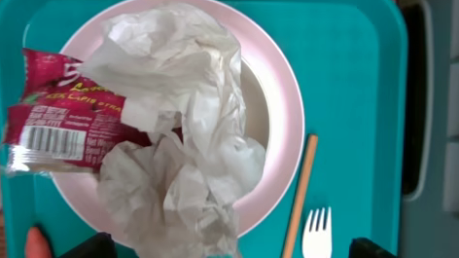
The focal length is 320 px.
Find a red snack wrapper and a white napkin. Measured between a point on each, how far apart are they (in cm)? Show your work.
Red snack wrapper: at (64, 130), depth ≈ 16.6 cm
White napkin: at (164, 60), depth ≈ 16.2 cm
Difference in the image plane ≈ 6.5 cm
Depth difference = 16.6 − 16.2 = 0.4 cm
Straight-line distance = √(difference in the image plane² + depth difference²) = √(6.5² + 0.4²) = 6.5 cm
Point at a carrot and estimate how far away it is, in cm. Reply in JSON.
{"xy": [39, 257], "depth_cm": 22.9}
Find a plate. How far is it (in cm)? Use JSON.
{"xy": [265, 62], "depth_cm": 21.7}
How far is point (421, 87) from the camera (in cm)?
22.8
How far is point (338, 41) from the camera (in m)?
0.242
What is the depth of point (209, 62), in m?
0.167
